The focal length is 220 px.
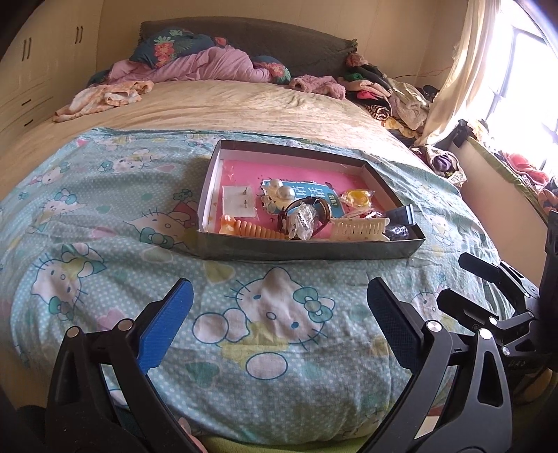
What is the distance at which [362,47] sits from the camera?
1576 mm

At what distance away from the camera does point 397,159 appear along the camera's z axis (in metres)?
0.621

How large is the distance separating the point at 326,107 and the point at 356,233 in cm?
97.2

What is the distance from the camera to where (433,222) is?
0.358 m

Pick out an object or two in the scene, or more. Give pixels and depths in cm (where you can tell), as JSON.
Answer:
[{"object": "shallow dark box", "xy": [307, 250], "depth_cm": 22.0}, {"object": "orange hair clip", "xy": [251, 228], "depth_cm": 23.4}, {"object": "purple quilt", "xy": [209, 66], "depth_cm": 108.9}, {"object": "curtain", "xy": [467, 70]}, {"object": "brown bangle", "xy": [326, 211]}, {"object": "Hello Kitty blanket", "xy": [272, 314], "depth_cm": 19.0}]

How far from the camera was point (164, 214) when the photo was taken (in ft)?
0.816

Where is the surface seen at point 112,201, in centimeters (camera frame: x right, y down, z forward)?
(-24.2, -3.0, 24.4)

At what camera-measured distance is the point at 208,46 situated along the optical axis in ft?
3.494

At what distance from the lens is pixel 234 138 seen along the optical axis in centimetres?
44.3

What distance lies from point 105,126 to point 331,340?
73.9 cm

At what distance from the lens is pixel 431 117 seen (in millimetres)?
1310

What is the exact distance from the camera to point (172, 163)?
32.1cm

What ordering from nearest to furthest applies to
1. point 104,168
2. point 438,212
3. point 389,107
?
point 104,168, point 438,212, point 389,107

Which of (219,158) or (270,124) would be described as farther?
(270,124)

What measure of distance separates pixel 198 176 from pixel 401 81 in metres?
2.586

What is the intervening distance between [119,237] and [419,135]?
6.681 feet

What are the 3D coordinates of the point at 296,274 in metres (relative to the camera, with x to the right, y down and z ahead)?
(0.019, 0.055, 0.222)

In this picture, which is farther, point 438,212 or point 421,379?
point 438,212
